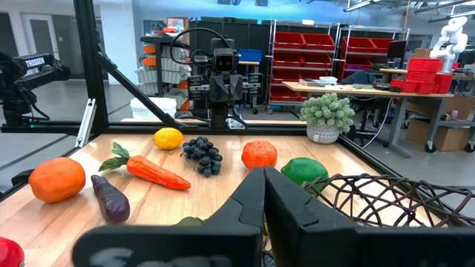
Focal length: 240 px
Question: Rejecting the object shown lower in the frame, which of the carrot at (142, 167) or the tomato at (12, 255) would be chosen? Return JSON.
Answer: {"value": "the carrot"}

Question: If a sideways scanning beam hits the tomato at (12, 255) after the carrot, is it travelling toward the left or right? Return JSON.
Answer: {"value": "left"}

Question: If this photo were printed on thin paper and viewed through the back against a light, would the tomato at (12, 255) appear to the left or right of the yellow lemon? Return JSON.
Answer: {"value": "right"}

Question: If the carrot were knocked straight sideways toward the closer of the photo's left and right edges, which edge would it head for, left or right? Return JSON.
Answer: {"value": "left"}

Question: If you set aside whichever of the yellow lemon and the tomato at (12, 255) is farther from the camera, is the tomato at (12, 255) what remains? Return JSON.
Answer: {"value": "yes"}

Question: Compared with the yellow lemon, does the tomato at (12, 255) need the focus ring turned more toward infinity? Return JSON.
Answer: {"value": "no"}

